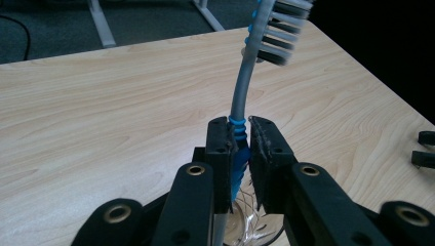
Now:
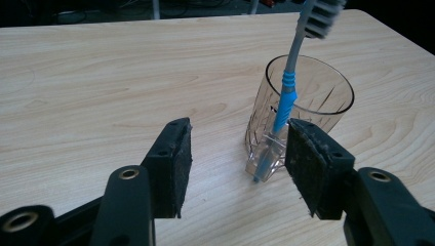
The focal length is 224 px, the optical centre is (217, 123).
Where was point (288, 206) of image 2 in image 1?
out of view
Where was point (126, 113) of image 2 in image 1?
[35, 209]
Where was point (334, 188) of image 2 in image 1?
on the gripper
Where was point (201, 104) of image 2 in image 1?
[133, 177]
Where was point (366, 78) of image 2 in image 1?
[311, 110]
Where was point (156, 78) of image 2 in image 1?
[76, 146]
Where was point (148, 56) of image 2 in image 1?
[65, 114]
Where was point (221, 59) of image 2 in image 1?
[157, 106]
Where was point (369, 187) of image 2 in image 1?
on the gripper
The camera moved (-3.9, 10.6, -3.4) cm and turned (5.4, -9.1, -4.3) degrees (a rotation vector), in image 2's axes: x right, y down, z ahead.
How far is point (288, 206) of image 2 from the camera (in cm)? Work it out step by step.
In image 1: out of view, so can't triangulate
Depth ≈ 22.3 cm
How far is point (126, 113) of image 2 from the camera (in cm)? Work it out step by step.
In image 1: (35, 209)
Lens distortion: small
With the camera's turn undone = (35, 209) rotated by (-5.4, 9.1, 4.3) degrees = (77, 211)
Shift in y = 211 − 113 = 98 px
Pixels from centre = 211 − 123 = 88 px
Depth = (focal length × move down − pixels from centre × move ahead) / shift = (224 × 10.6 − 88 × (-3.4)) / 98 = (2374.4 − (-299.2)) / 98 = 2673.6 / 98 = 27.3 cm
